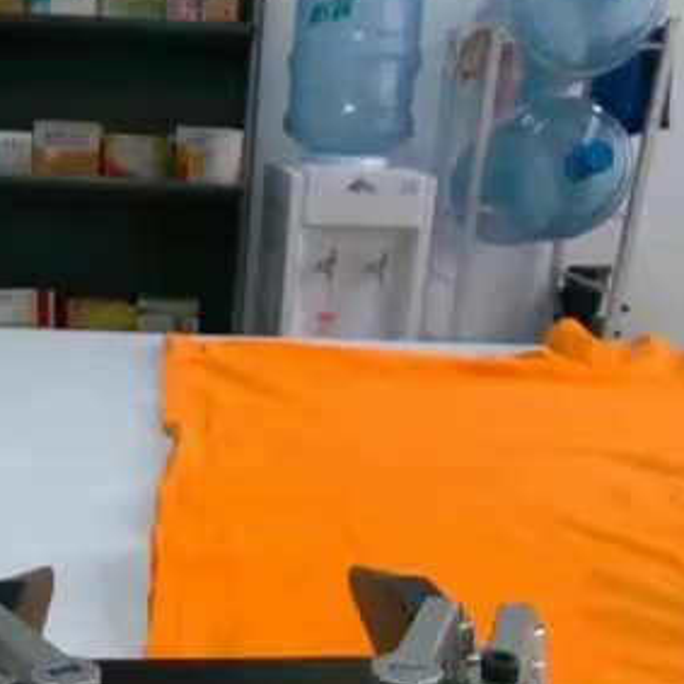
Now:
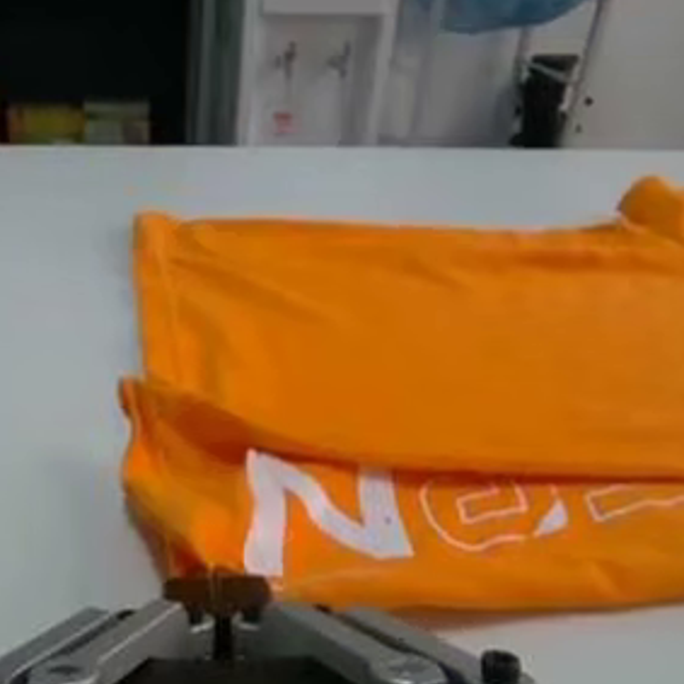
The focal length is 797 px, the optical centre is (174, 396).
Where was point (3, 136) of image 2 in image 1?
[60, 325]
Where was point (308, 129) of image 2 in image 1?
[349, 328]
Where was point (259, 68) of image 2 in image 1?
[302, 272]
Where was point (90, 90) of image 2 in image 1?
[145, 288]
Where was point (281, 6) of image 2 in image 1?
[322, 218]
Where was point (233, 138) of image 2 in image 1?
[277, 335]
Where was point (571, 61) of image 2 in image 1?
[605, 271]
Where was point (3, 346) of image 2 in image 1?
[31, 504]
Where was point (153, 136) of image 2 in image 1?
[202, 331]
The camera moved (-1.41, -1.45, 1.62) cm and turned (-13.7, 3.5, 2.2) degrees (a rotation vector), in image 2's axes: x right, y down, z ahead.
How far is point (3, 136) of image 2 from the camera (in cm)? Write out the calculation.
Match in image 1: (60, 325)
Lens distortion: small
Corrected for the turn = (60, 325) rotated by (13.7, -3.5, -2.2) degrees = (-4, 129)
Shift in x = -4 - 3 = -7 px, too small to triangulate
Depth ≈ 180.8 cm
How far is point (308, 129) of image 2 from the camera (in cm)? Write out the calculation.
Match in image 1: (349, 328)
Lens distortion: small
Corrected for the turn = (349, 328) rotated by (13.7, -3.5, -2.2) degrees = (299, 124)
Shift in x = 299 - 308 = -9 px, too small to triangulate
Depth ≈ 160.5 cm
